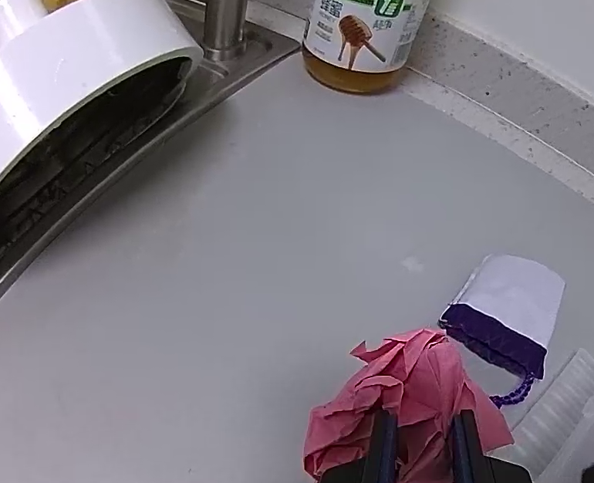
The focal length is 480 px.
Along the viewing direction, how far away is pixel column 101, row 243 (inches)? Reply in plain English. Depth: 10.4 inches.
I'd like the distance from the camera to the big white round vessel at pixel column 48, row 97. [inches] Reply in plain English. Looks like 7.4 inches.
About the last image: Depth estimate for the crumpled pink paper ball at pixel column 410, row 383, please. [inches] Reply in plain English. That's 4.6 inches.
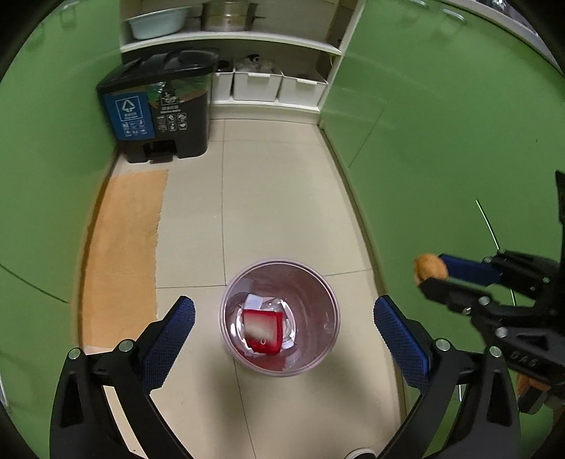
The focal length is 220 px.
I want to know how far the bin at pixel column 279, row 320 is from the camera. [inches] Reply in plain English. I'd estimate 18.6 inches.
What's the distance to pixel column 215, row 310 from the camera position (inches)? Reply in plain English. Somewhere near 20.5 inches.
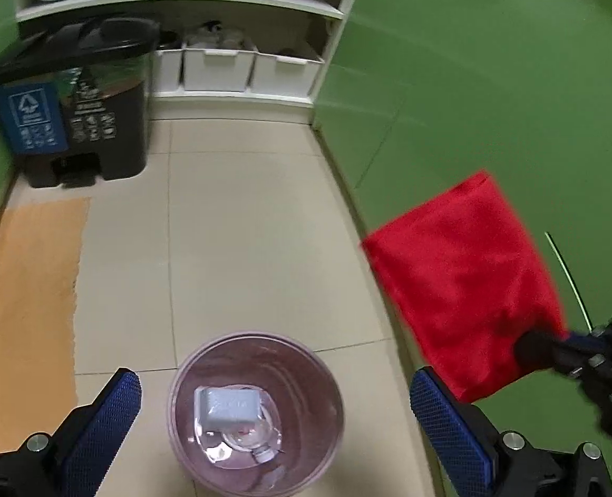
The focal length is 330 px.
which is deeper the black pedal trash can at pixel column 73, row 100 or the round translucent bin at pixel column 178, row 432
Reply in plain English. That would be the black pedal trash can.
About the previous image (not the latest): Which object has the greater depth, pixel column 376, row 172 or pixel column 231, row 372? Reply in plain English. Pixel column 376, row 172, by depth.
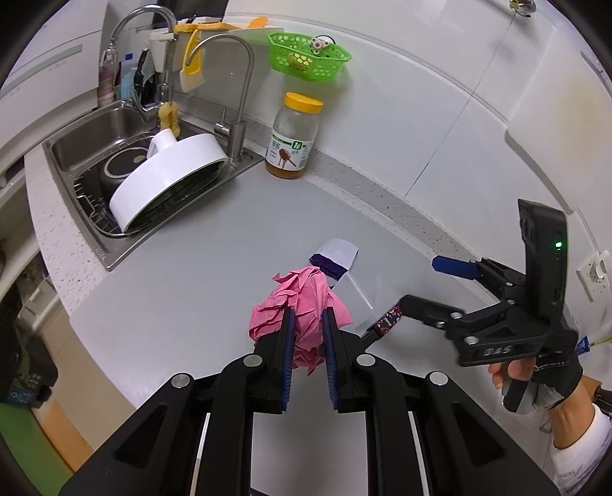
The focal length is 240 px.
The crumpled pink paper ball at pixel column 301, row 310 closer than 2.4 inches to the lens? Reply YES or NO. NO
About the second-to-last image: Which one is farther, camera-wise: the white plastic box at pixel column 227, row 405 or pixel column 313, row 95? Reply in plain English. pixel column 313, row 95
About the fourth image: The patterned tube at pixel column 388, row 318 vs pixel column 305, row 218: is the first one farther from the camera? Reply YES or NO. NO
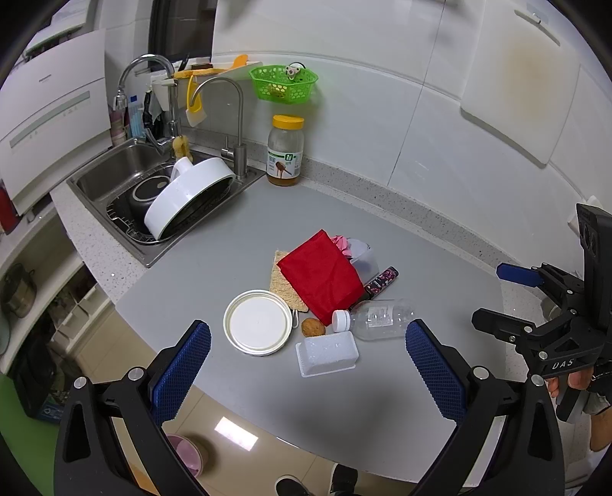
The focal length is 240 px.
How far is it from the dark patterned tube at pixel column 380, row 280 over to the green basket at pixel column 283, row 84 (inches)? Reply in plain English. I get 16.8 inches.
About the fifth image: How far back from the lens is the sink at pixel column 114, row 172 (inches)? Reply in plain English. Maybe 27.5 inches.
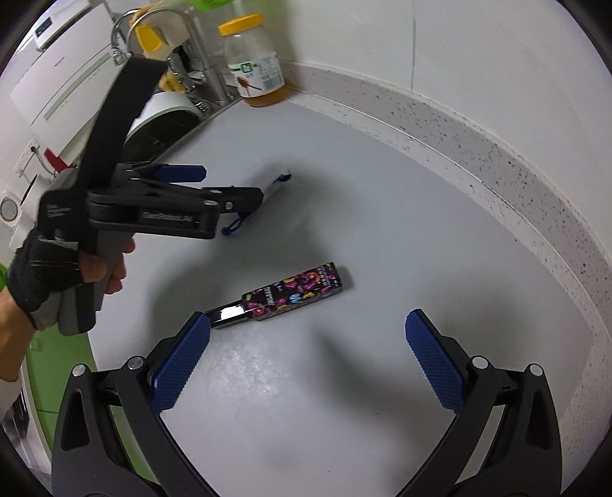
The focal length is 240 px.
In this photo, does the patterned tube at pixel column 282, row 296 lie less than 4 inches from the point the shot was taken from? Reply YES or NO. NO
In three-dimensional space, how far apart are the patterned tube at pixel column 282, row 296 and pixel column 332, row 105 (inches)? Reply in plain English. The distance is about 12.1 inches.
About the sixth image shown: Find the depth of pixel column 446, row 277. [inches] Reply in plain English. The camera is 7.3 inches from pixel column 446, row 277.
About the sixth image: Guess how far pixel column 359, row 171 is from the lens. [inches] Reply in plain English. Approximately 10.0 inches.
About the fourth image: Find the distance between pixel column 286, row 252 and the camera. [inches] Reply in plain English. I'd say 14.2 inches.
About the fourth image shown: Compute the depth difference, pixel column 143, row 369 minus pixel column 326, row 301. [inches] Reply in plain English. 2.8 inches more distance.
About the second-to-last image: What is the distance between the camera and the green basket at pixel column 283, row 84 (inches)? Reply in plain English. Around 14.7 inches.
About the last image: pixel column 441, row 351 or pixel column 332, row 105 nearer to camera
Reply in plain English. The closer one is pixel column 441, row 351.
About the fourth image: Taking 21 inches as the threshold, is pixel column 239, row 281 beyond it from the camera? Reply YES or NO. NO
